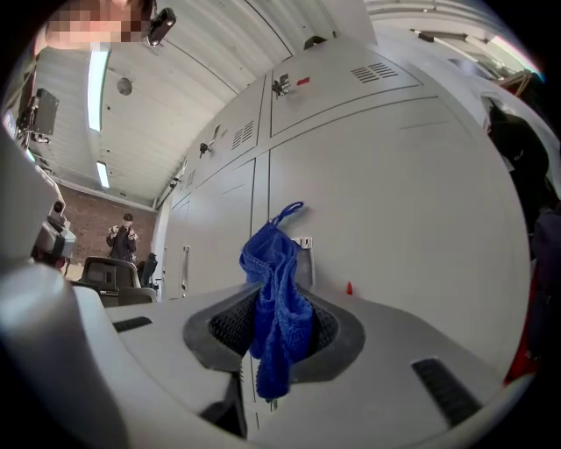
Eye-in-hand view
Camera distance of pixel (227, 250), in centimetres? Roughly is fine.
About 20 centimetres.

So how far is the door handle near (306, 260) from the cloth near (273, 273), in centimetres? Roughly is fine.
About 4 centimetres.

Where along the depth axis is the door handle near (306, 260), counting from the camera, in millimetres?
About 130 millimetres.

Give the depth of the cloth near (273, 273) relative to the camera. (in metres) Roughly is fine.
About 0.10 metres.

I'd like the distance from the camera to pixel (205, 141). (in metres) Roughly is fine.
About 0.46 metres.

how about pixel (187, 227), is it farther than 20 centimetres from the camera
Yes.

